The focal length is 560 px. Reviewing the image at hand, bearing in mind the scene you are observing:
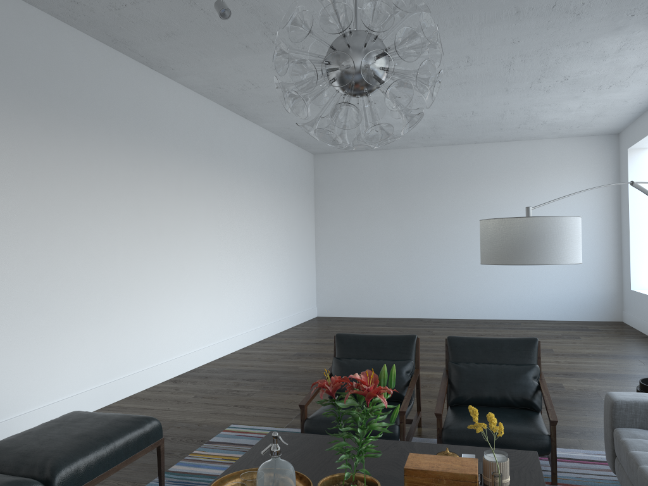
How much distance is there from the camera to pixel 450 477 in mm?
2116

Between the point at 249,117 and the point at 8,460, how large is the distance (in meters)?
6.12

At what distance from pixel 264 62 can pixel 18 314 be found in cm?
323

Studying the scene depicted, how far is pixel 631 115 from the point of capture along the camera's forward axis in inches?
325

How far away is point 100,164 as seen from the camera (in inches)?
195

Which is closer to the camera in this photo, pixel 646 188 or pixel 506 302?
pixel 646 188

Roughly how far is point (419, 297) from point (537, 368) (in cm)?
684

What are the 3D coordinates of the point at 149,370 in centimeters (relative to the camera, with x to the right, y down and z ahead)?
(-174, 127, 557)

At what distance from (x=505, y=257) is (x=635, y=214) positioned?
26.0ft

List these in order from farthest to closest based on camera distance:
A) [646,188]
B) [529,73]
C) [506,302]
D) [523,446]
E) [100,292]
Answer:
[506,302], [646,188], [529,73], [100,292], [523,446]

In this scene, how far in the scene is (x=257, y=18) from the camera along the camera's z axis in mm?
4550

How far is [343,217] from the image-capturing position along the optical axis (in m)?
11.0

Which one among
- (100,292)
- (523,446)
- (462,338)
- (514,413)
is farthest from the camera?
(100,292)

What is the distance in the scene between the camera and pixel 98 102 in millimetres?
4940

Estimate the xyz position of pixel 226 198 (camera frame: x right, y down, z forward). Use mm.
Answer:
(-1281, -584, 7350)

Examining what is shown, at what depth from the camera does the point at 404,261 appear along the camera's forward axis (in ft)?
35.0

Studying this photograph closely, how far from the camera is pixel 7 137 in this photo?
399 cm

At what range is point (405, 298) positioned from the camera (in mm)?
10656

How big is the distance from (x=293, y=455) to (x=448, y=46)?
4.11 m

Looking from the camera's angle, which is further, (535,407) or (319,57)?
(535,407)

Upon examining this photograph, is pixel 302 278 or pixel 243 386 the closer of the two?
pixel 243 386

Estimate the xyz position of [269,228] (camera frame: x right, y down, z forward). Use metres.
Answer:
(-0.86, -0.22, 8.80)

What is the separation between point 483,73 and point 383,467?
486 centimetres
